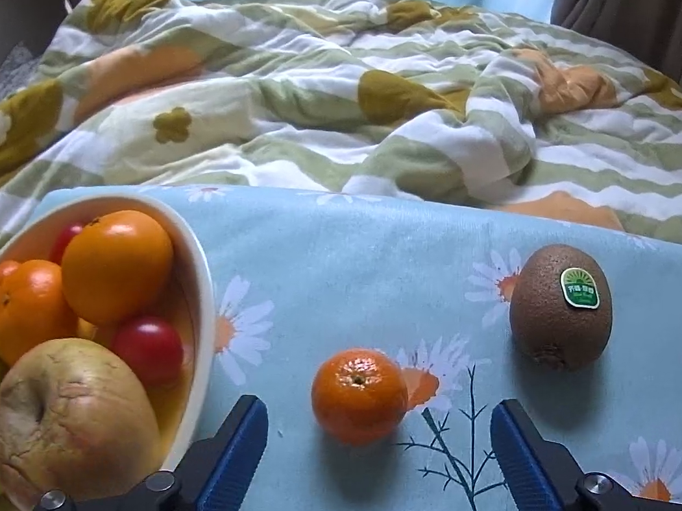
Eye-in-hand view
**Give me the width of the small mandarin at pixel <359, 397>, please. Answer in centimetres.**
3.6 centimetres

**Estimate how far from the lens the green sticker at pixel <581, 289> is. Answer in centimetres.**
15.7 centimetres

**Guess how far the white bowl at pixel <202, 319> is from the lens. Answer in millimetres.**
146 millimetres

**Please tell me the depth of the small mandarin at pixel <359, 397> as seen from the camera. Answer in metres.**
0.139 metres

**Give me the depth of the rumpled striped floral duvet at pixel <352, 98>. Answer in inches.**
21.3 inches

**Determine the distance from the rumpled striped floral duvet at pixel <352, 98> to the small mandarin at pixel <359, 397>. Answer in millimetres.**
524 millimetres

